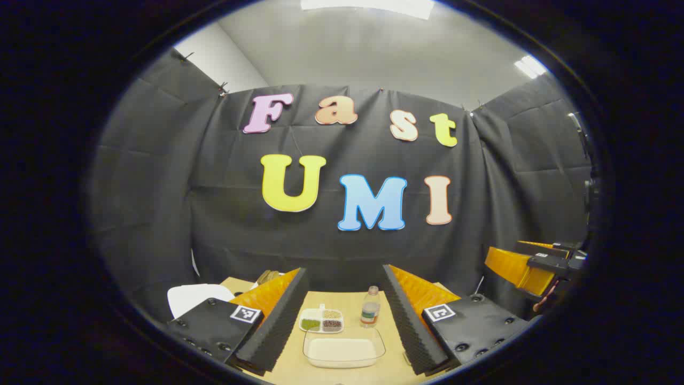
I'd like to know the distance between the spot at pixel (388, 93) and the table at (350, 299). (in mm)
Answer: 1504 mm.
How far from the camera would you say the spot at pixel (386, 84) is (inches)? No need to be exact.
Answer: 80 in.
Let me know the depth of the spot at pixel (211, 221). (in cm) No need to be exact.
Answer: 84 cm.
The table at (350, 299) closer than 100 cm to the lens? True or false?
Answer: True.
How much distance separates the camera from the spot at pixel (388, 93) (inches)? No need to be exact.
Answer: 39 in.
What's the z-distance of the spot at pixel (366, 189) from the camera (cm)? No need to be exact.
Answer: 94 cm.
